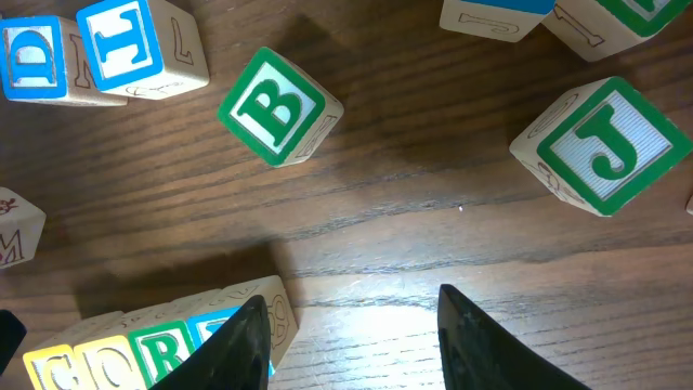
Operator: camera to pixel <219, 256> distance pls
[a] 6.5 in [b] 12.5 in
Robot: [a]
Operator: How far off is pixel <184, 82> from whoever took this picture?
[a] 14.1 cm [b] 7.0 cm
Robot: [a]
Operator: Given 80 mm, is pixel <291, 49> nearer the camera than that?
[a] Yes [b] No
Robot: [b]
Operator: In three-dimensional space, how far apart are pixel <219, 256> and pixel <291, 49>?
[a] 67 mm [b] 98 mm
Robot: [b]
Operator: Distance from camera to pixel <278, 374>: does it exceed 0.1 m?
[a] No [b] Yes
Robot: [b]
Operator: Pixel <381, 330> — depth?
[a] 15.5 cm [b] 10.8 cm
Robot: [a]
